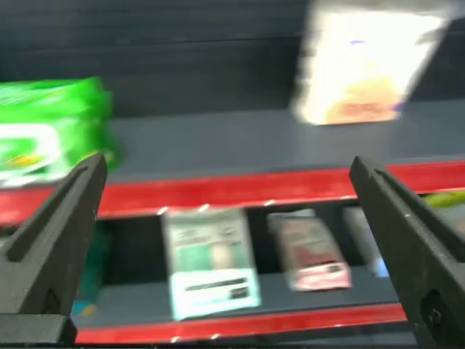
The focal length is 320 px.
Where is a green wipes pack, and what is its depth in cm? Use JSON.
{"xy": [5, 131], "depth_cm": 31.7}
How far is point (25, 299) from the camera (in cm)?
7.3
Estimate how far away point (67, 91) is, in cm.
31.3
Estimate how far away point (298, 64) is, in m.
0.61
